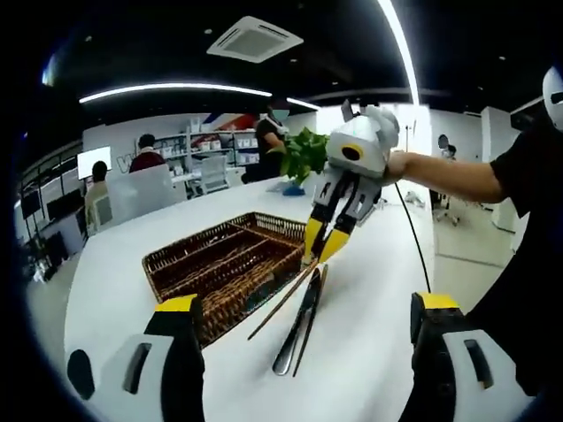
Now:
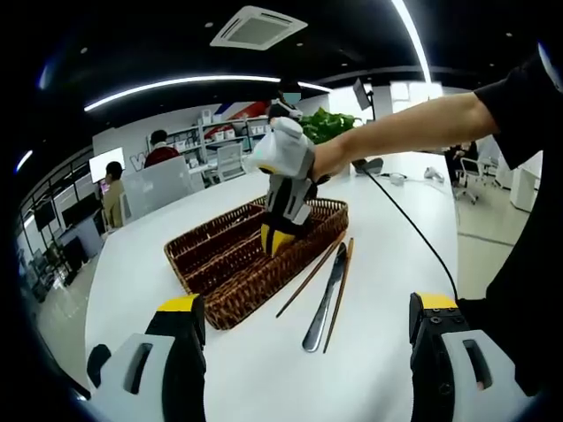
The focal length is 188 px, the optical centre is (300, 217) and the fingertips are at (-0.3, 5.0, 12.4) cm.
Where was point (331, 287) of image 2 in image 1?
[303, 312]
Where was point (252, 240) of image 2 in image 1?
[228, 261]
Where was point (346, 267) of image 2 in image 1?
[318, 293]
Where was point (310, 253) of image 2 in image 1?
[283, 279]
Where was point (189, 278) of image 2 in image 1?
[165, 295]
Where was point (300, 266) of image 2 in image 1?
[272, 291]
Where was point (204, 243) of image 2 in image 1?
[181, 260]
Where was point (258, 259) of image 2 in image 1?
[232, 281]
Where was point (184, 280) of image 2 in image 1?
[160, 298]
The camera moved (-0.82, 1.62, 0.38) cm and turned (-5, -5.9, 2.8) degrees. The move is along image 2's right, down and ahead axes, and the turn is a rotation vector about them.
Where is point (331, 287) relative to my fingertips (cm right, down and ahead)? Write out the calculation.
In image 1: (303, 312)
Lens distortion: small
Corrected for the turn = (303, 312) rotated by (5, 5.9, -2.8) degrees = (326, 292)
Shift in x = 326 - 331 = -5 px, too small to triangulate
Depth ≈ 25.5 cm
Right of the camera ≈ 4.5 cm
Down from the camera ≈ 10.0 cm
From the fingertips = (right, down, depth) - fingertips = (4.5, 10.0, 25.5) - (-0.3, 5.0, 12.4) = (4.8, 5.0, 13.1) cm
Would closing now pinch that exact spot? no
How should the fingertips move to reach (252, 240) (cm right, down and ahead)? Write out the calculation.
In image 1: (228, 261)
Lens distortion: small
Corrected for the turn = (228, 261) rotated by (5, 5.9, -2.8) degrees = (252, 246)
Shift in y = 246 - 240 = 6 px, too small to triangulate
Depth ≈ 31.5 cm
Right of the camera ≈ -8.2 cm
Down from the camera ≈ 3.9 cm
From the fingertips = (right, down, depth) - fingertips = (-8.2, 3.9, 31.5) - (-0.3, 5.0, 12.4) = (-7.9, -1.1, 19.1) cm
Would closing now pinch that exact spot? no
